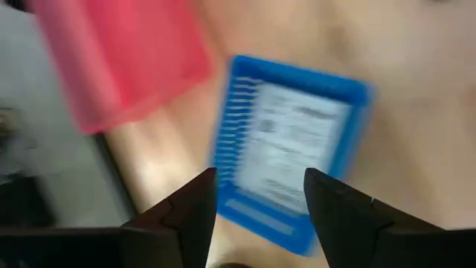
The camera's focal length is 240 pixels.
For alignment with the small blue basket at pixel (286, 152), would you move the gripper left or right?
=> right
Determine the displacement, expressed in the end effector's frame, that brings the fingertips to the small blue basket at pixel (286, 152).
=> 3.2 cm right, then 3.4 cm down, then 10.7 cm forward
